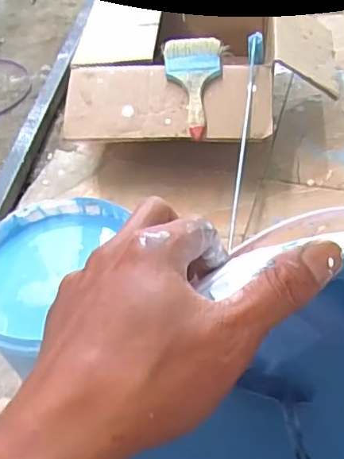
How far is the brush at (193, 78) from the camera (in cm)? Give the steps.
Edge pixels: (193, 38), (193, 139)
Physical size across the line of sight ~ 17.0 cm
Size in the image = 139 - 38 = 101 px
Focal length ~ 560 px
Distance = focal length * physical size / size in the image = 560 * 17.0 / 101 = 94.3 cm
